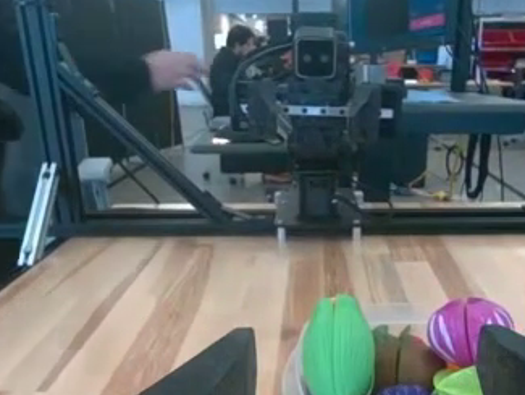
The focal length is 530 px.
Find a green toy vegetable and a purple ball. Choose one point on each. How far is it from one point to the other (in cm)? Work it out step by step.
Green toy vegetable: at (340, 339), depth: about 34.1 cm
Purple ball: at (462, 316), depth: about 33.9 cm
Difference across the image: about 8.1 cm
Depth difference = 34.1 - 33.9 = 0.2 cm
Distance = sqrt(difference across the image^2 + depth difference^2) = sqrt(8.1^2 + 0.2^2) = 8.1 cm
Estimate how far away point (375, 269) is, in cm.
64.0
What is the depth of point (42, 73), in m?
0.675
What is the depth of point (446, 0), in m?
0.976
